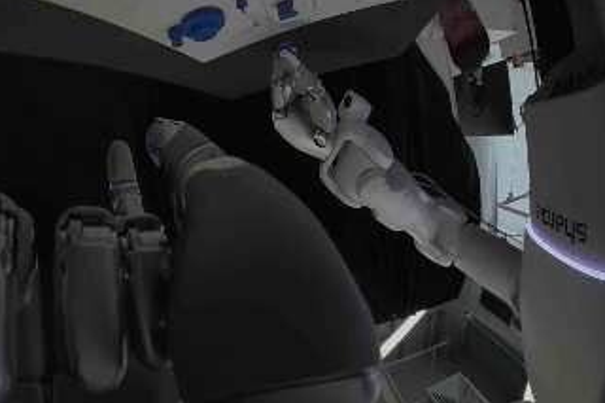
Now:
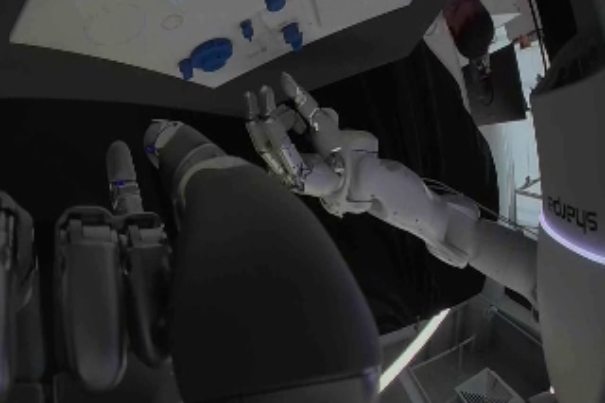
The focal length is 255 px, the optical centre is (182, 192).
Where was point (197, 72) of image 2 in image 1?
[187, 42]
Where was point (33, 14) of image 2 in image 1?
out of view
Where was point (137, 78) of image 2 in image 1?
[124, 42]
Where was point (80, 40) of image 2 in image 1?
out of view
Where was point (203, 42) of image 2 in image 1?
[194, 9]
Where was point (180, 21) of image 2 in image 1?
out of view
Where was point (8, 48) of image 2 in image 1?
out of view
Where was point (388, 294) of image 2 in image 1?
[366, 289]
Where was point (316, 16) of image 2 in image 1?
out of view
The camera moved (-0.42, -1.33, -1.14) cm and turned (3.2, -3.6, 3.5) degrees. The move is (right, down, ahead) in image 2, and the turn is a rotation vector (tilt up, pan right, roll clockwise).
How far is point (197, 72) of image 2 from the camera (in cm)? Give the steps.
Match in image 1: (187, 42)
Lens distortion: too large to triangulate
Depth by eye: about 40.4 cm
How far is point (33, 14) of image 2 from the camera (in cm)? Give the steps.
Match in image 1: out of view, so can't triangulate
Depth by eye: about 17.0 cm
